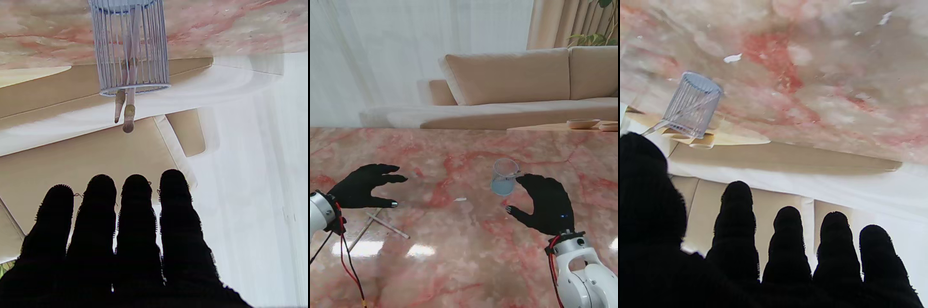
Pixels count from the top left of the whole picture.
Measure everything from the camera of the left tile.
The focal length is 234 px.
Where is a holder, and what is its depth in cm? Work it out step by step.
Location: (130, 46)
Edges: (95, 49), (166, 42)
Span in pixels = sqrt((166 - 95)^2 + (49 - 42)^2) = 71 px
Real span: about 8.0 cm
Distance from the camera = focal length * real span / span in pixels = 234 * 8.0 / 71 = 26.4 cm
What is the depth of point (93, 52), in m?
0.450
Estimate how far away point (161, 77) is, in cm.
25.3
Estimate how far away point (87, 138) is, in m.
0.550
